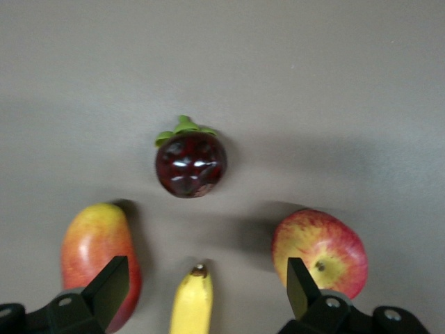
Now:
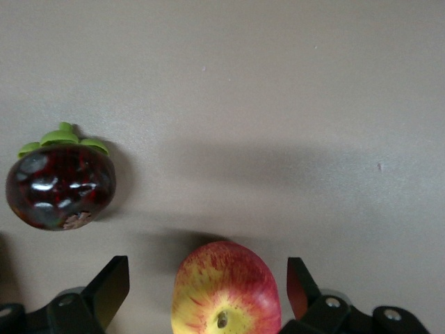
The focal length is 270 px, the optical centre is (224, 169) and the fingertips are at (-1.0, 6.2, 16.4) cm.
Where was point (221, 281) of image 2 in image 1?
[321, 235]
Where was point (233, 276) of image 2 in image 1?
[329, 232]
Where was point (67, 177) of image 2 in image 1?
[197, 157]
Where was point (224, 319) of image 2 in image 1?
[322, 265]
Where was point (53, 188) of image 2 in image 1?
[188, 165]
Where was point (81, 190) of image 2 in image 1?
[206, 167]
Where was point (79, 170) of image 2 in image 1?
[205, 151]
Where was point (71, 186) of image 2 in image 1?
[200, 163]
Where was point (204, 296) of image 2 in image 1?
[308, 246]
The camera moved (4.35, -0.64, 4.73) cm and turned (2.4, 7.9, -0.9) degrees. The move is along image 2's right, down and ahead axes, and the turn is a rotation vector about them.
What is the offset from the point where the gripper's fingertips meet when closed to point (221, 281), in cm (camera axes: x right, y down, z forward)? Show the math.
Same point in image 1: (321, 235)
Lens distortion: small
Corrected for the turn = (321, 235) rotated by (-2.4, -7.9, 0.9) degrees = (280, 246)
Shift in x = 280 − 221 = 59 px
Pixels from centre = 280 − 224 = 56 px
Depth = (focal length × move right − pixels from centre × move ahead) ÷ shift = (270 × 4.35 − 56 × 4.73) ÷ 59 = (1174.5 − 264.88) ÷ 59 = 909.62 ÷ 59 = 15.4 cm
Right of the camera = (x − centre x) × depth ÷ focal length = (221 − 224) × 15.4 ÷ 270 = -0.2 cm
Down from the camera = (y − centre y) × depth ÷ focal length = (281 − 169) × 15.4 ÷ 270 = 6.4 cm
From the fingertips = (right, down, depth) − fingertips = (-0.2, 6.4, 15.4) − (-1.0, 6.2, 16.4) = (0.8, 0.2, -1.0) cm
Would closing now pinch that exact spot? yes
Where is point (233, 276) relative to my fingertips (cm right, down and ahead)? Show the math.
Same point in image 1: (329, 232)
Lens distortion: small
Corrected for the turn = (329, 232) rotated by (-2.4, -7.9, 0.9) degrees = (288, 242)
Shift in x = 288 − 233 = 55 px
Pixels from centre = 288 − 224 = 64 px
Depth = (focal length × move right − pixels from centre × move ahead) ÷ shift = (270 × 4.35 − 64 × 4.73) ÷ 55 = (1174.5 − 302.72) ÷ 55 = 871.78 ÷ 55 = 15.9 cm
Right of the camera = (x − centre x) × depth ÷ focal length = (233 − 224) × 15.9 ÷ 270 = 0.5 cm
Down from the camera = (y − centre y) × depth ÷ focal length = (276 − 169) × 15.9 ÷ 270 = 6.3 cm
From the fingertips = (right, down, depth) − fingertips = (0.5, 6.3, 15.9) − (-1.0, 6.2, 16.4) = (1.5, 0.1, -0.5) cm
Would closing now pinch that exact spot? yes
